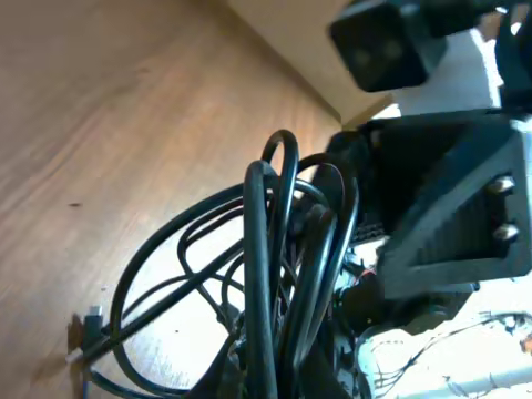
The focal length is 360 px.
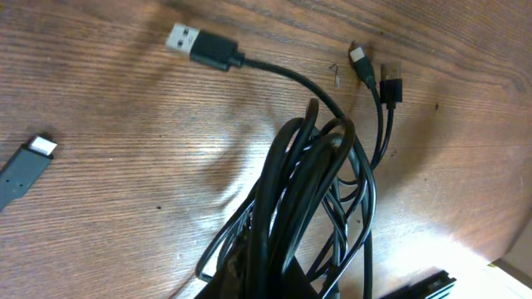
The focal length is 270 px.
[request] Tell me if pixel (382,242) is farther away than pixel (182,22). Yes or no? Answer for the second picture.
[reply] yes
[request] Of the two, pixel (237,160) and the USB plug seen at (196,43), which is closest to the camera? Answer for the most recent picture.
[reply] the USB plug seen at (196,43)
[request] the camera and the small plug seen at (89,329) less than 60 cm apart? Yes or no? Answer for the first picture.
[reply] yes
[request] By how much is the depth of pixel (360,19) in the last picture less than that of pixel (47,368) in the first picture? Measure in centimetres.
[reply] 6 cm
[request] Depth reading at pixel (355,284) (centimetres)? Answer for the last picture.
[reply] ~32 cm
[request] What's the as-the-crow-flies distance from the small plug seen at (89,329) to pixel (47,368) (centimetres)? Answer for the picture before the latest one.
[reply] ~3 cm
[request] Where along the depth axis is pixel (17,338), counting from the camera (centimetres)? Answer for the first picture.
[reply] ~23 cm
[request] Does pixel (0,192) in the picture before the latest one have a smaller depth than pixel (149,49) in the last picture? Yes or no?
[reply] no
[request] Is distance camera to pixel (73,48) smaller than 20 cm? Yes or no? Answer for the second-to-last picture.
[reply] no
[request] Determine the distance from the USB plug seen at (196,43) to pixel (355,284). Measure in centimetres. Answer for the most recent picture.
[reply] ~32 cm
